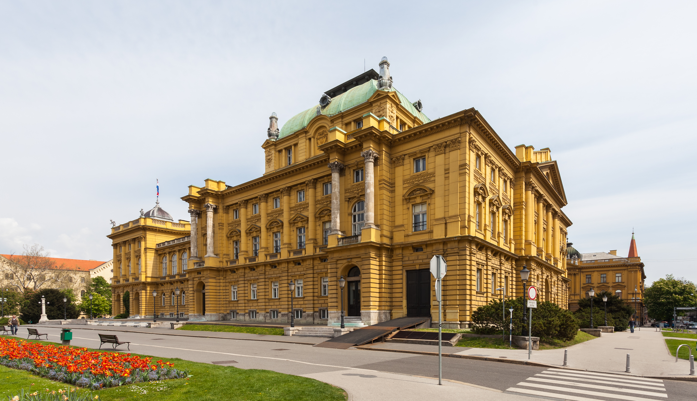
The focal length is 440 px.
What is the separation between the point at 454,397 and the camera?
10922 mm

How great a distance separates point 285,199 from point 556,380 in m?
34.2

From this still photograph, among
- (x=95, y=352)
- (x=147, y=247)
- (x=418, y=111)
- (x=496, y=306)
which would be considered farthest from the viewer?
(x=147, y=247)

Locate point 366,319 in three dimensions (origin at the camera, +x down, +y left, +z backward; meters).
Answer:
(8.76, -1.34, -32.62)

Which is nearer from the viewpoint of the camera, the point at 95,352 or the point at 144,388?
the point at 144,388

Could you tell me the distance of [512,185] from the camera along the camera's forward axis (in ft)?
140

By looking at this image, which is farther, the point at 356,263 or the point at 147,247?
the point at 147,247

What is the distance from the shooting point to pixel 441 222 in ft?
106

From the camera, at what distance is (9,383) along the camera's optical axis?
11.8 m

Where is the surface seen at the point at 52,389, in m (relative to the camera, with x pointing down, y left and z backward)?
(4.75, 7.45, -11.15)

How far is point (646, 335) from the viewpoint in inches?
1629

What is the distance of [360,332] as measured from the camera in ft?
90.7

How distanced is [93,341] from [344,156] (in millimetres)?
22881

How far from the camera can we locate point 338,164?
3791 cm

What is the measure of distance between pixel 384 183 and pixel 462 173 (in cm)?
641

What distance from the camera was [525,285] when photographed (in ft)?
70.8

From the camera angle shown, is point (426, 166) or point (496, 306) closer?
point (496, 306)

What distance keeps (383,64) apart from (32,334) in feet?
115

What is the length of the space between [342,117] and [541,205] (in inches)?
918

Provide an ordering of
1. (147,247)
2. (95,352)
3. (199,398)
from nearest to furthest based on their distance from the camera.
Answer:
1. (199,398)
2. (95,352)
3. (147,247)

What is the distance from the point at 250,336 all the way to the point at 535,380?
22.8 metres

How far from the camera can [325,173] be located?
41500 mm

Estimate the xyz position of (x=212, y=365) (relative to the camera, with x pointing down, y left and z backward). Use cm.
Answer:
(583, 481, -1562)
